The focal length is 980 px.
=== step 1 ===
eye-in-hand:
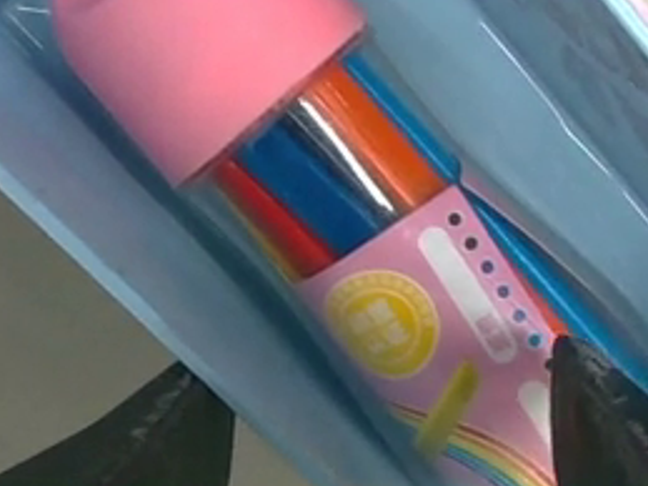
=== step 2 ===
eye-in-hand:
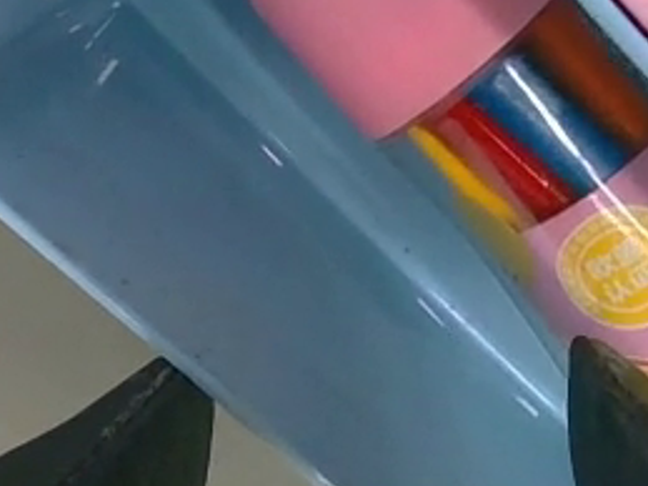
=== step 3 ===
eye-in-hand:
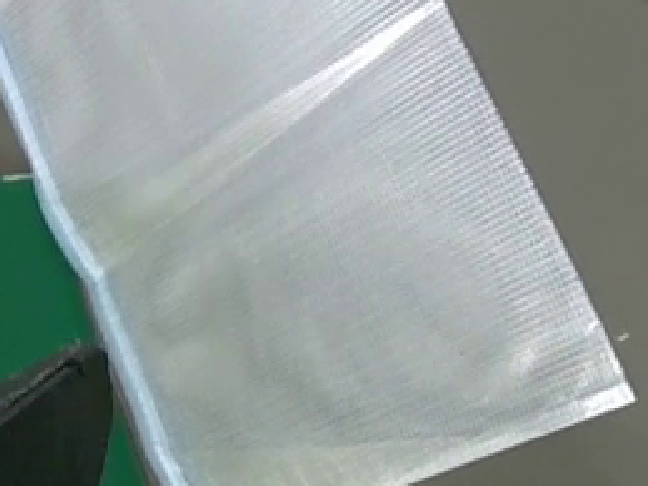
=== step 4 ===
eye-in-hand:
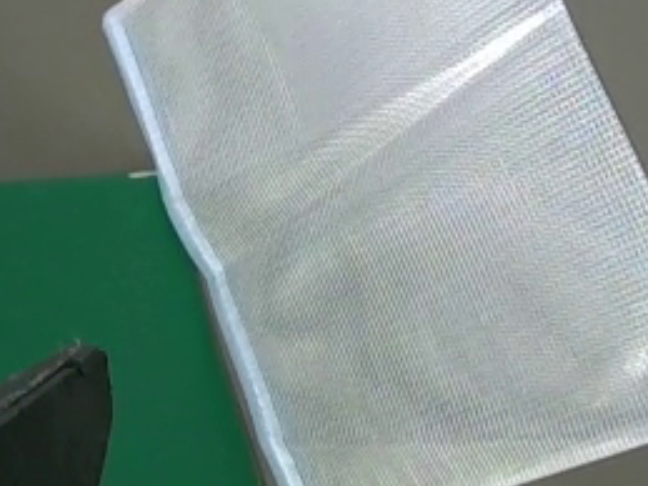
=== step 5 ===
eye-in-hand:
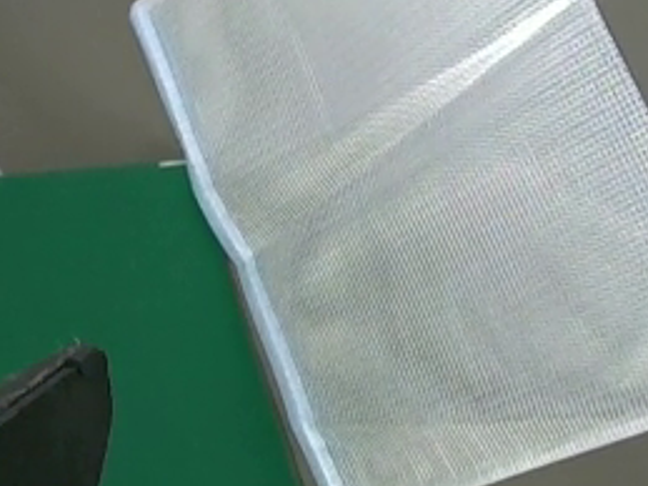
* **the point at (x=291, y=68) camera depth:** 0.515 metres
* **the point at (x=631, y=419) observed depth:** 0.419 metres
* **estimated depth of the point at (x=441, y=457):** 0.482 metres
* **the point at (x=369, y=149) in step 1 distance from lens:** 0.152 metres
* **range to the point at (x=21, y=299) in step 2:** 0.211 metres
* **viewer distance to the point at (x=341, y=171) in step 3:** 0.444 metres
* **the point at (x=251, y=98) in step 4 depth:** 0.516 metres
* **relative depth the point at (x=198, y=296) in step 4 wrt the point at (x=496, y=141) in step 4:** 0.105 metres
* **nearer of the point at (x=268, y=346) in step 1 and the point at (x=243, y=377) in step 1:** The point at (x=243, y=377) in step 1
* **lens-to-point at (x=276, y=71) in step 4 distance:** 0.505 metres
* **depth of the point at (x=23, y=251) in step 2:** 0.207 metres
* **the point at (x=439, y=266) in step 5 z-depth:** 0.472 metres
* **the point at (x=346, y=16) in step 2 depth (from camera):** 0.138 metres
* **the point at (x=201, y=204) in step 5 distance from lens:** 0.550 metres
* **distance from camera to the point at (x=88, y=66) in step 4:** 0.589 metres
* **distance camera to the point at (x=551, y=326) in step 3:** 0.399 metres
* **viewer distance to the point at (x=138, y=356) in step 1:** 0.197 metres
